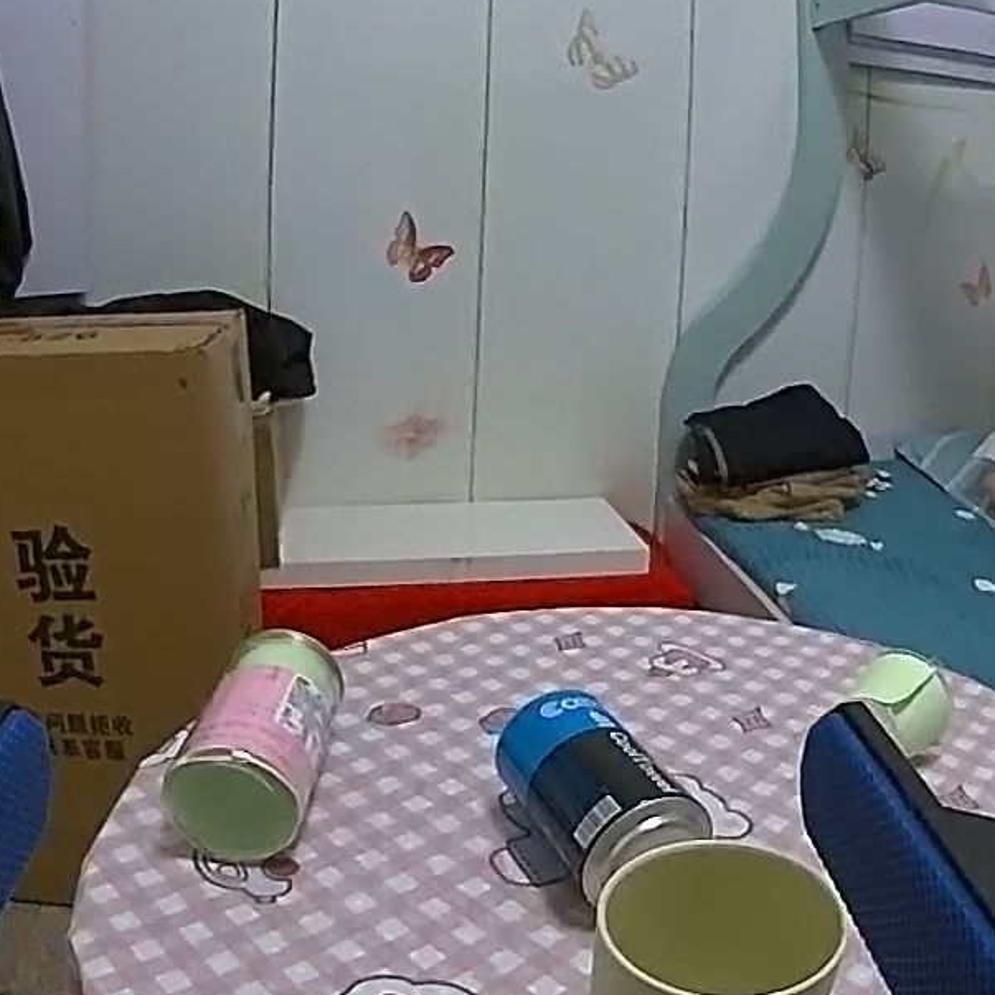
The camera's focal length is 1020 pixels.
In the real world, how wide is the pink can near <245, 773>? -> 6 centimeters or so.
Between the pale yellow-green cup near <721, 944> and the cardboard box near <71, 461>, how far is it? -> My estimate is 104 centimeters.
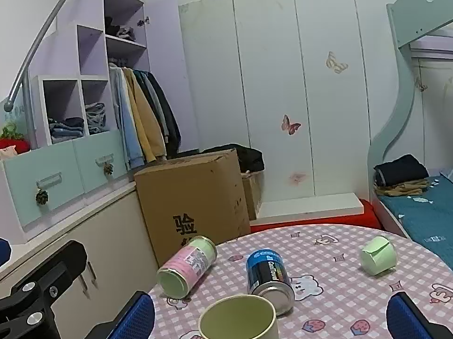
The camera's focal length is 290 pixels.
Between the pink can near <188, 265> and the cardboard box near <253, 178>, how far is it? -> My estimate is 134 centimeters.
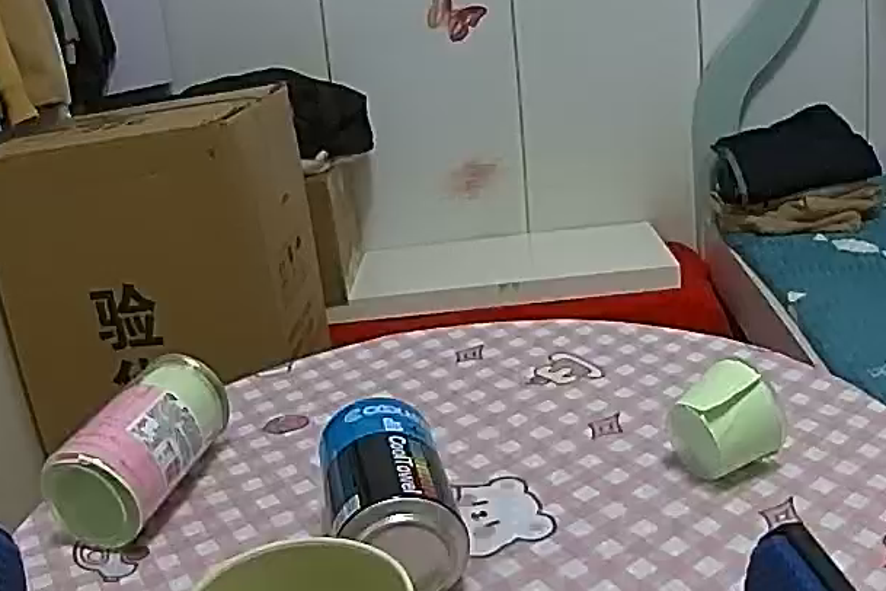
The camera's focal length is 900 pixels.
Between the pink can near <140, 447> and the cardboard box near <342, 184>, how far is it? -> My estimate is 133 centimeters.
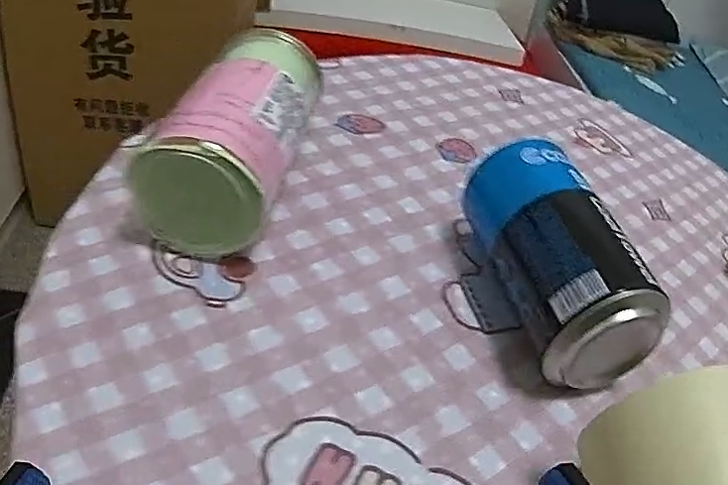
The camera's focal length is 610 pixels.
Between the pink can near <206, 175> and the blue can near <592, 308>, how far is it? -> My estimate is 17 centimeters.
